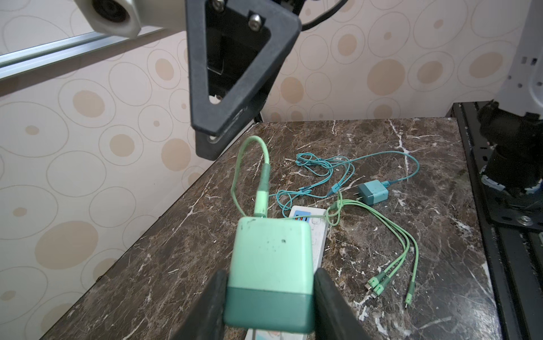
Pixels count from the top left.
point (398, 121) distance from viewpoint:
0.576 metres
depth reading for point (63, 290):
0.448 metres
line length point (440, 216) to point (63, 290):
0.825 metres
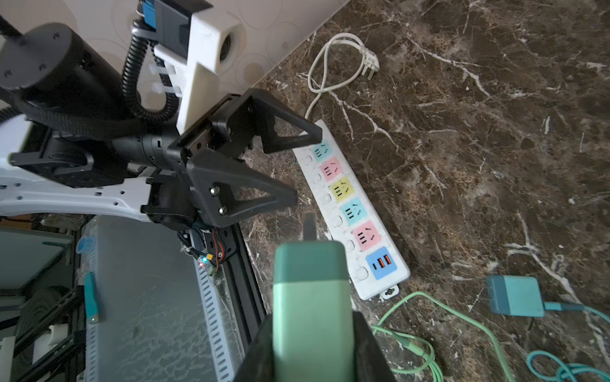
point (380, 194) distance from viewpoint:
0.388 metres
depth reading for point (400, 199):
0.372 metres
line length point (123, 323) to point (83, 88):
0.588 metres
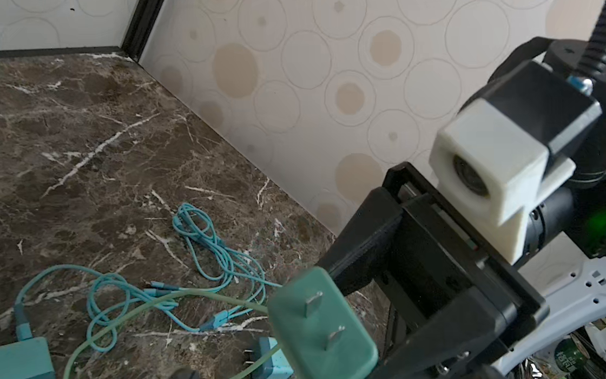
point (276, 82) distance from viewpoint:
0.750 metres
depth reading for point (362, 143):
0.738 metres
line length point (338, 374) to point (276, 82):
0.682 metres
